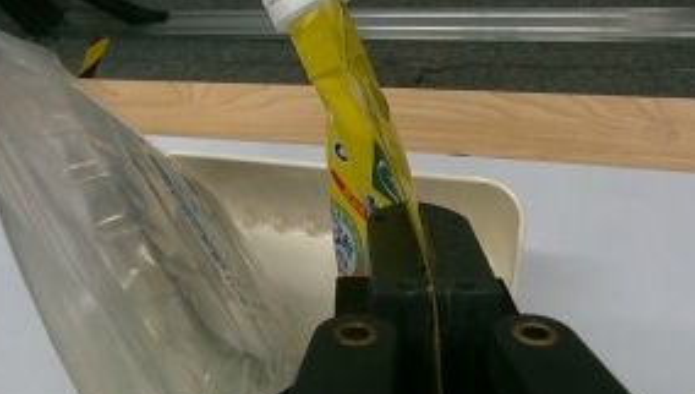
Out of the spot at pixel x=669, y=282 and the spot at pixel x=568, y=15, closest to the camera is the spot at pixel x=669, y=282.
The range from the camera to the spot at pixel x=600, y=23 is 113 cm.
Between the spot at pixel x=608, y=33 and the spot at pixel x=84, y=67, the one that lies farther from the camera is the spot at pixel x=84, y=67.
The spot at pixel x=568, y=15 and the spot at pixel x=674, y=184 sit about 93 cm from each other.
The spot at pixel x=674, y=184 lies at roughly 35 cm from the camera.
